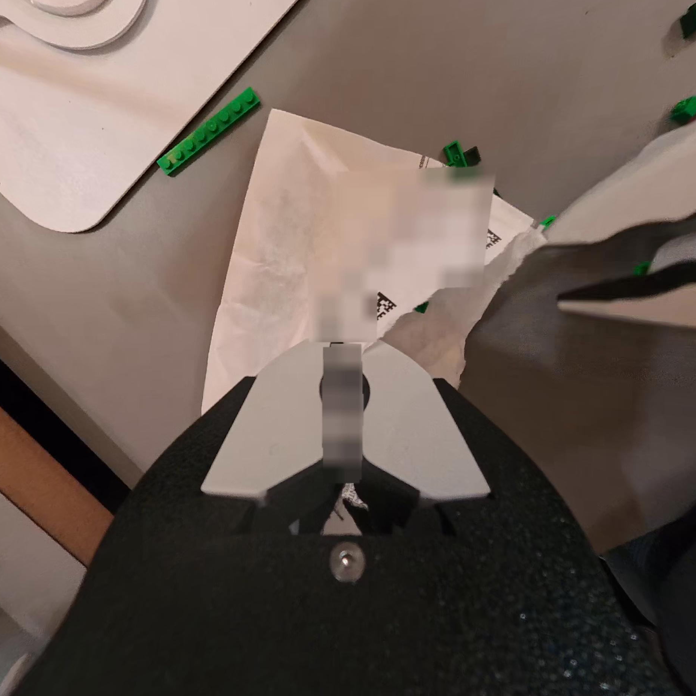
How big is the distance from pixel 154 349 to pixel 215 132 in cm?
13.2

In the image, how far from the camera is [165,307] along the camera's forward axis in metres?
0.188

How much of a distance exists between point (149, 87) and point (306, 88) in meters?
0.081

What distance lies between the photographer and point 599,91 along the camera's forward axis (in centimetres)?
16.8

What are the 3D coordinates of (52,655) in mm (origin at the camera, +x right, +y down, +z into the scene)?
(-42, 44, 42)

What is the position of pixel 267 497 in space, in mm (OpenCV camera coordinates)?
(-17, 31, 63)

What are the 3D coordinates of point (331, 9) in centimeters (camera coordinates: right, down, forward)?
(-0.8, -17.0, 15.3)

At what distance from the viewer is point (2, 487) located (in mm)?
163

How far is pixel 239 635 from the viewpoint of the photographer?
4.1 centimetres

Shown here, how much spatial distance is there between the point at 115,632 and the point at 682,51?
1.026 feet

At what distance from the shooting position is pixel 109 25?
0.476 ft

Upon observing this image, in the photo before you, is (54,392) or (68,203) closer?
(68,203)

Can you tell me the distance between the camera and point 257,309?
0.176 m

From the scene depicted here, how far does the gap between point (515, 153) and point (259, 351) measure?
0.615ft

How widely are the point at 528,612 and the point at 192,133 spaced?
222 millimetres

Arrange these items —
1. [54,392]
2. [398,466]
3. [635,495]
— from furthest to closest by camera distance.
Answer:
[635,495] > [54,392] > [398,466]

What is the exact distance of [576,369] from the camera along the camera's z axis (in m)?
0.211

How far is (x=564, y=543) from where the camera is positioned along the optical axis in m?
0.056

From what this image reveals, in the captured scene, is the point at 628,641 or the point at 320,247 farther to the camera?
the point at 320,247

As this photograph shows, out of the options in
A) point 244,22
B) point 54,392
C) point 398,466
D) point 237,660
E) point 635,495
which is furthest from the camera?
point 635,495

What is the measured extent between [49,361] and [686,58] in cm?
40.9

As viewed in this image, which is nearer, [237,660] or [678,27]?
[237,660]

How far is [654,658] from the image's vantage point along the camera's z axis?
0.700 ft
